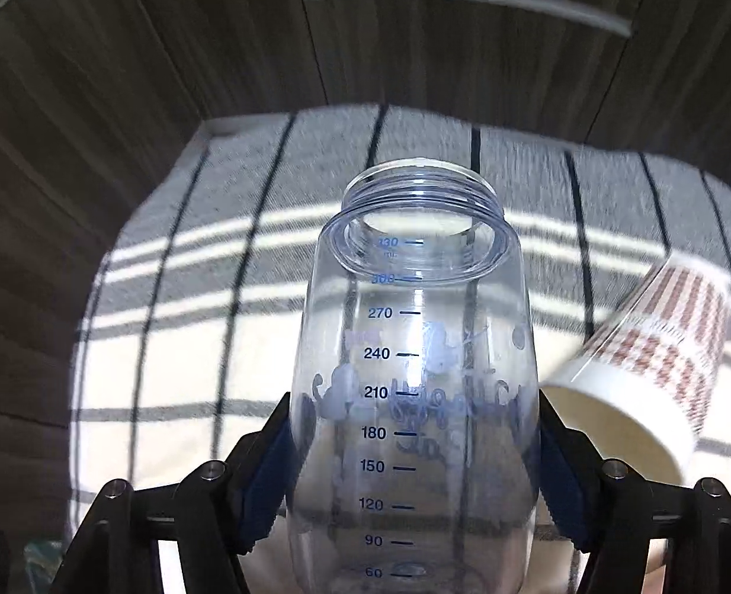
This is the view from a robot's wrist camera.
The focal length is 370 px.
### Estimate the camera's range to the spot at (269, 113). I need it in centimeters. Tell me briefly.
From where the picture was taken, the spot at (269, 113) is about 82.7 centimeters away.

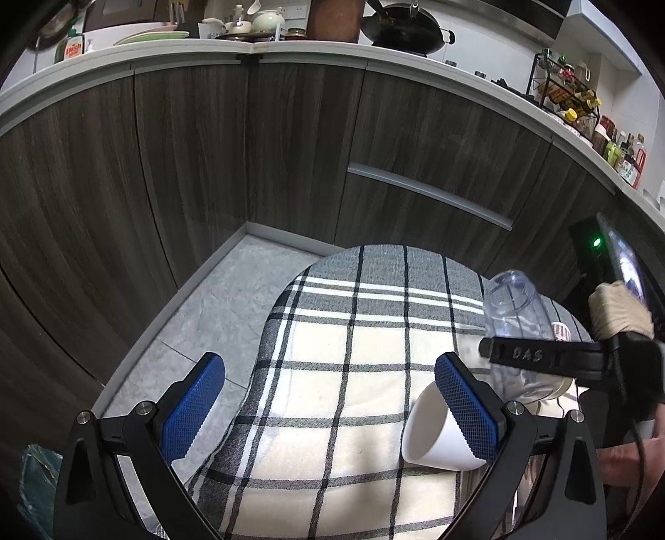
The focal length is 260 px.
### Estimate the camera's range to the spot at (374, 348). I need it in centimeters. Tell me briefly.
From where the picture was taken, the spot at (374, 348) is about 24.5 centimeters away.

